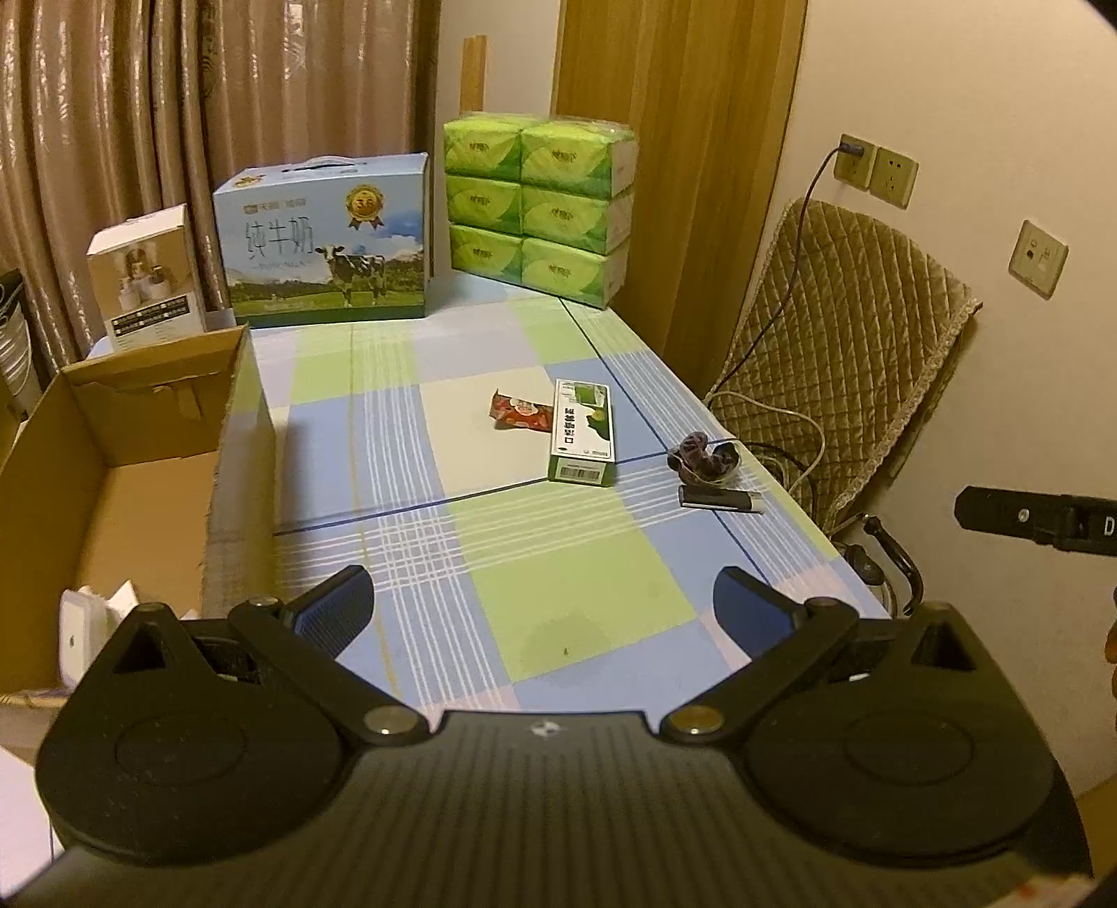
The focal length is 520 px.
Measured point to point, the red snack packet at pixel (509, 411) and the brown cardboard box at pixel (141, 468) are 39.3 centimeters apart.
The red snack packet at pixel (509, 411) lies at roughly 51.0 centimeters from the camera.
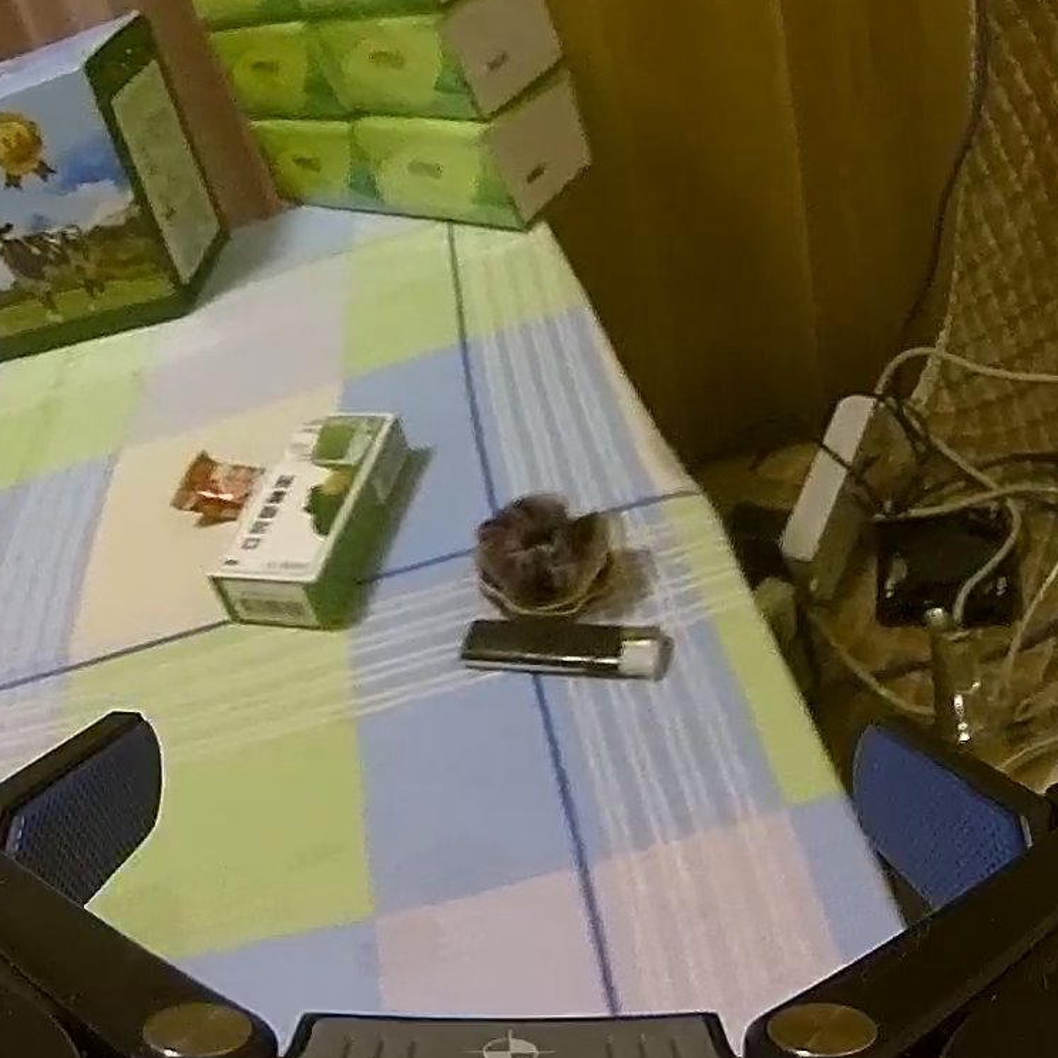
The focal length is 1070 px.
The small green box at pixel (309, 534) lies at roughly 47.6 centimeters from the camera.
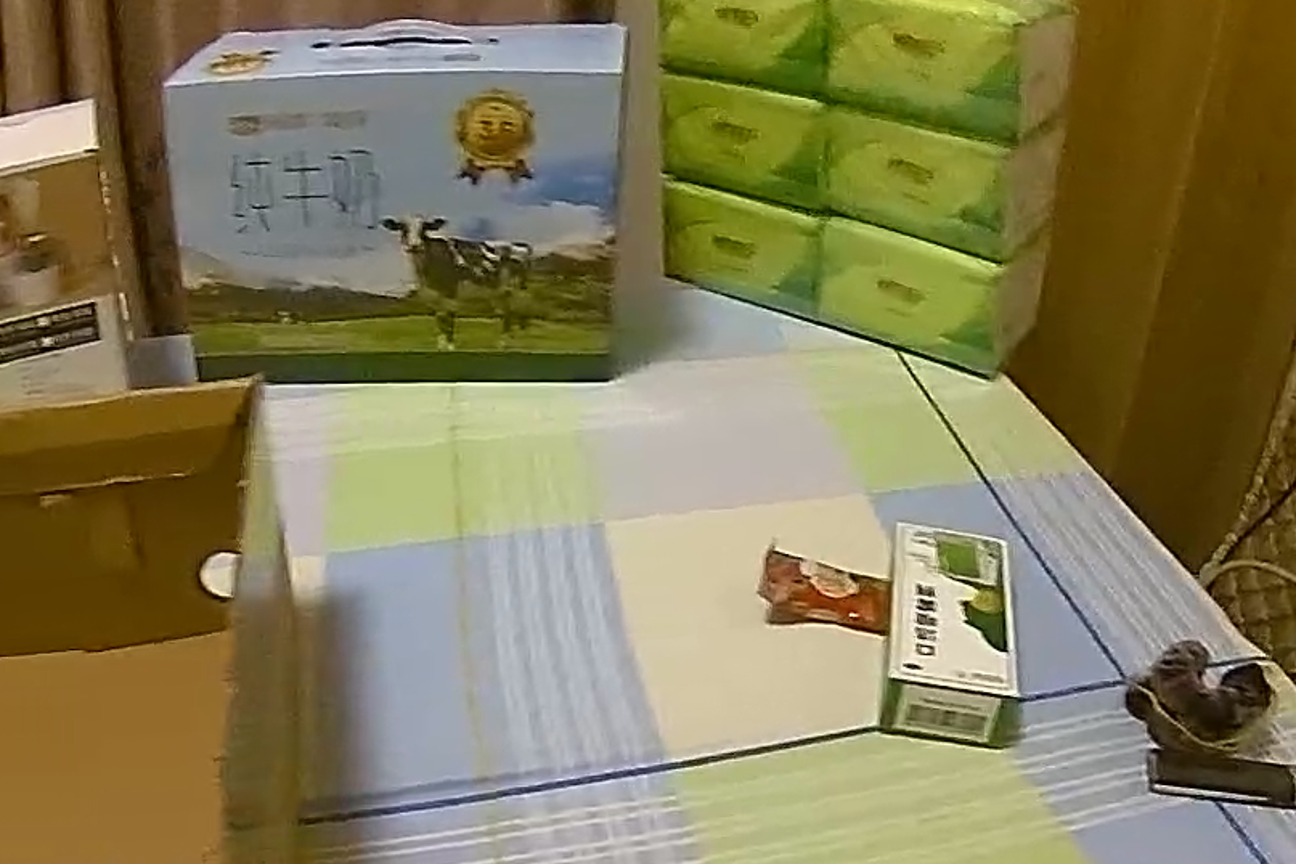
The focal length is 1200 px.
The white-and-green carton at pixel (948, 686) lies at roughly 50.0 centimeters from the camera.
